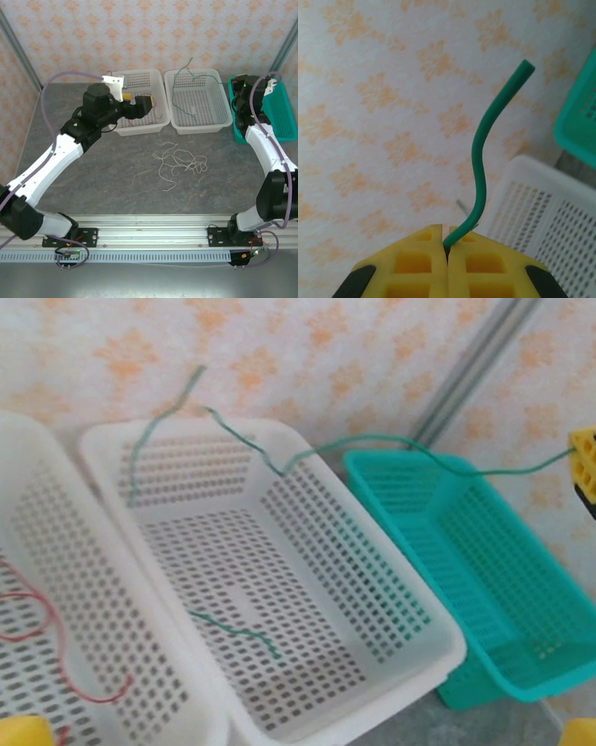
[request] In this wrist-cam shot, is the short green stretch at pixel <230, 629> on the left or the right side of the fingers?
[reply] left
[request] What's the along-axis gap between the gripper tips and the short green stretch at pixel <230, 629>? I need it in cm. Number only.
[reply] 36.0
